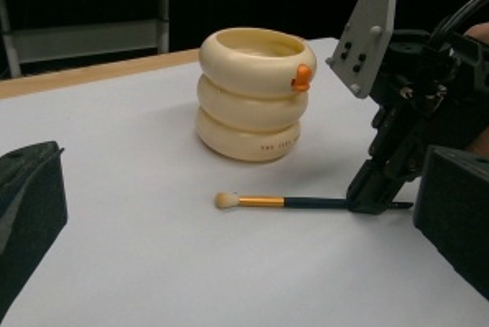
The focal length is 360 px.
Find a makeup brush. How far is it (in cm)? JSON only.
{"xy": [228, 199], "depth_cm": 27.4}
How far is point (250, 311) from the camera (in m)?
0.21
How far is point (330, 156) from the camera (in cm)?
34.8
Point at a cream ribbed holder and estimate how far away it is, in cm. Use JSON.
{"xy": [258, 61], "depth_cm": 27.7}
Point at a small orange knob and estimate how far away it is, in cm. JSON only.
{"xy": [304, 74], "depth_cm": 28.1}
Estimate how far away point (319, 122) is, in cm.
40.4
